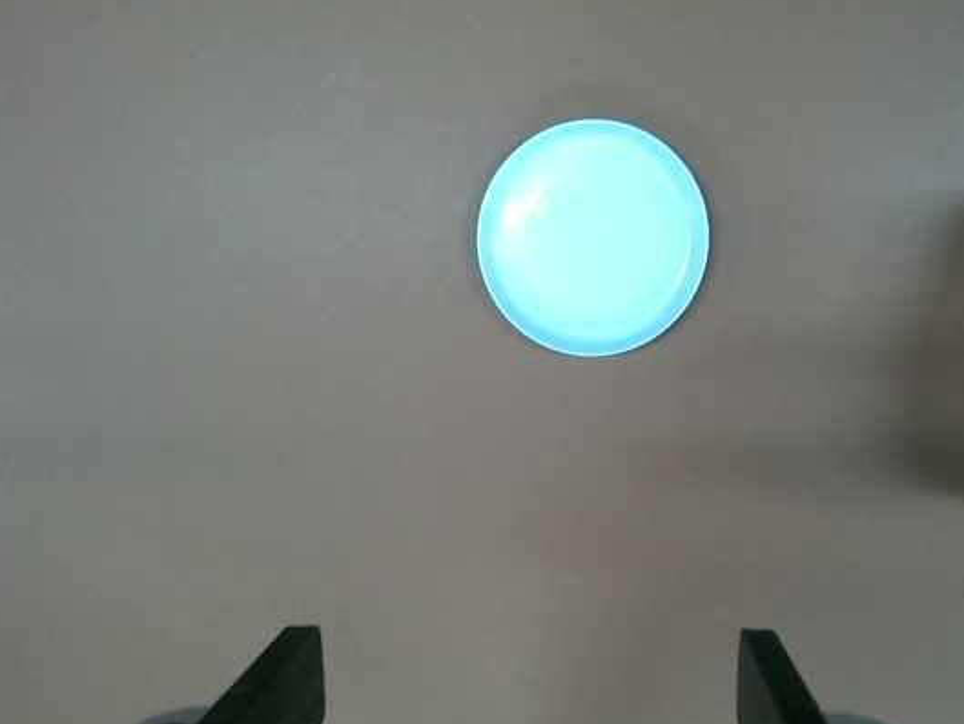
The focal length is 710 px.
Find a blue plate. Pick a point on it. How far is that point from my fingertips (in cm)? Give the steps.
Where the fingertips would meet: at (530, 669), depth ≈ 16.4 cm
Blue plate: at (594, 228), depth ≈ 57.1 cm
Forward = object depth - fingertip depth = 57.1 - 16.4 = 40.7 cm
Right of the fingertips ≈ 2.7 cm
Down from the fingertips ≈ -20.2 cm
Straight-line distance = √(forward² + right² + down²) = √(40.7² + 2.7² + (-20.2)²) = 45.5 cm
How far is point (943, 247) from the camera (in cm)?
56.6
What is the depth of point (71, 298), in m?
0.612
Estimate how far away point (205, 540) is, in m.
0.652
